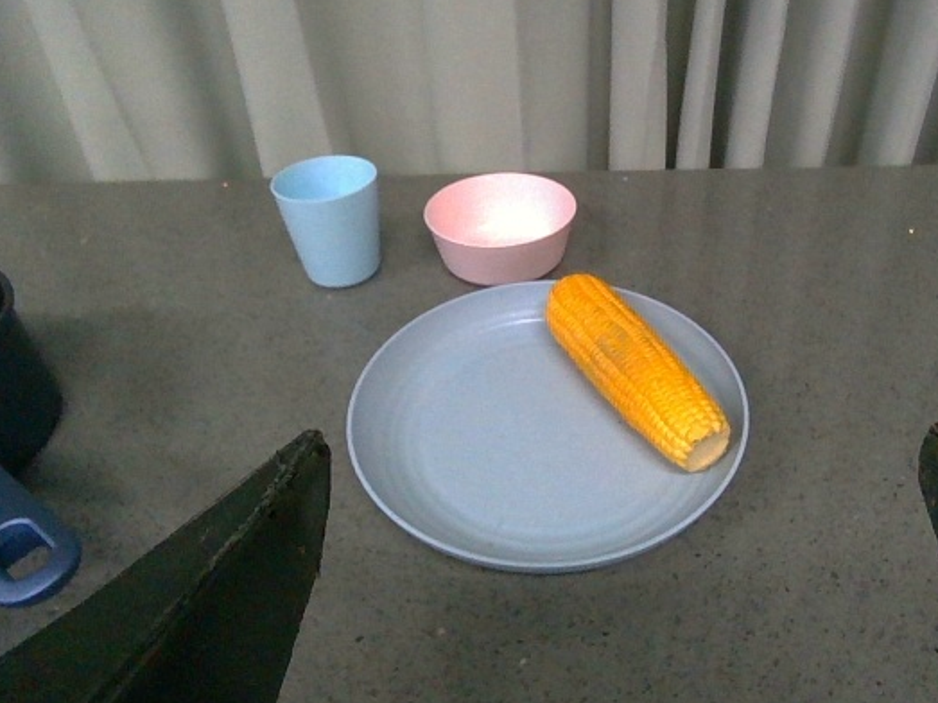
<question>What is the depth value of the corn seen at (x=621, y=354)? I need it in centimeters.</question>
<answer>About 41.6 cm.</answer>
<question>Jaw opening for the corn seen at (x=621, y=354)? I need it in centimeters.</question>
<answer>The corn seen at (x=621, y=354): about 4.6 cm.</answer>
